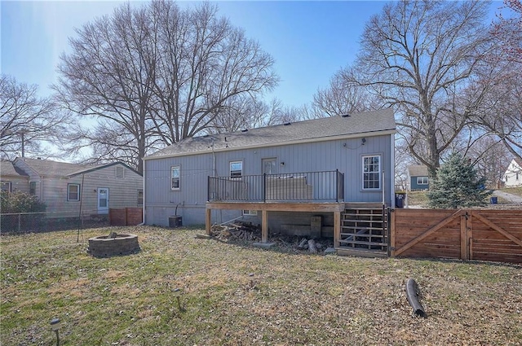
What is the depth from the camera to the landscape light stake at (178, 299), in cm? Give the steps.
Opposite edges: (176, 288), (179, 310)
Physical size across the line of sight ≈ 38.0 cm
Size in pixels = √((179 - 176)² + (310 - 288)²) = 22 px
Focal length ≈ 280 px
Depth = focal length · physical size / size in pixels = 280 · 38.0 / 22 = 483.6 cm
